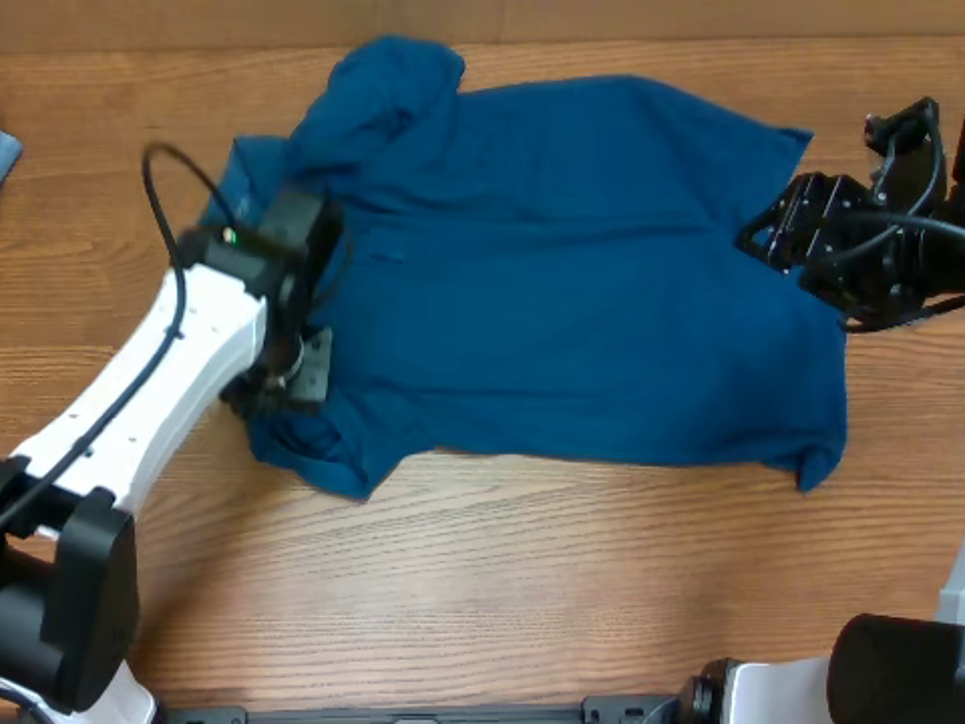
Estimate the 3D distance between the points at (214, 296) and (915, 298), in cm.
46.4
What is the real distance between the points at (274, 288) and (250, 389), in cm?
18.8
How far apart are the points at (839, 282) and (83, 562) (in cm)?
49.0
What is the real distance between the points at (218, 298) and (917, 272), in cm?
41.9
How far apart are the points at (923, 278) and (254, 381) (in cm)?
46.1
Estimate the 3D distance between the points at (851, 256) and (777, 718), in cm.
30.4
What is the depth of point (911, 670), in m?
0.42
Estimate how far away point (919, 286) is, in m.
0.56
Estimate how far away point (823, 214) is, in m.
0.59
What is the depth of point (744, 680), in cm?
65.9
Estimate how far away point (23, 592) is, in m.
0.47
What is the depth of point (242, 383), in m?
0.75
